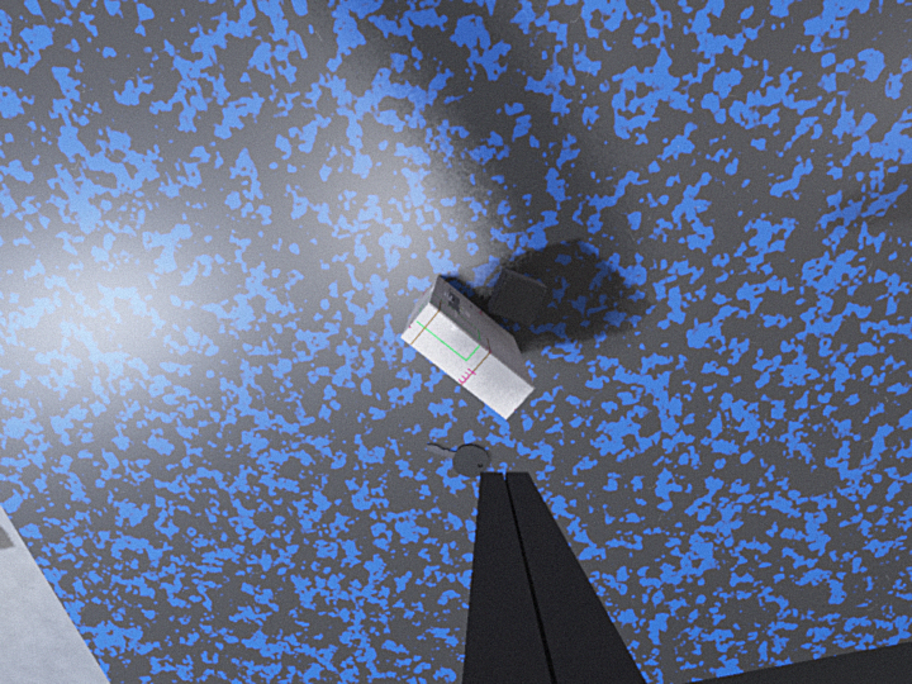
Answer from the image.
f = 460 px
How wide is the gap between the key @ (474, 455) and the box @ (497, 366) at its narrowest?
2.8 inches
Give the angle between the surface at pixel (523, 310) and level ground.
0 degrees
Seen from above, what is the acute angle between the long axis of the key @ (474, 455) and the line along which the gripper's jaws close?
22 degrees
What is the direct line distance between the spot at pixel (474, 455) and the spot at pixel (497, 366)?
5.7 inches
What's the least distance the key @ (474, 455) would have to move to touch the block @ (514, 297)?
4.2 inches
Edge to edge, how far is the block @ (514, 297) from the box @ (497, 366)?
0.2 inches
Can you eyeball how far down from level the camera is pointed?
74 degrees
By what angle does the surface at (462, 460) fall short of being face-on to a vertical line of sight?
0 degrees
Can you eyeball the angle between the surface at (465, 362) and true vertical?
90 degrees
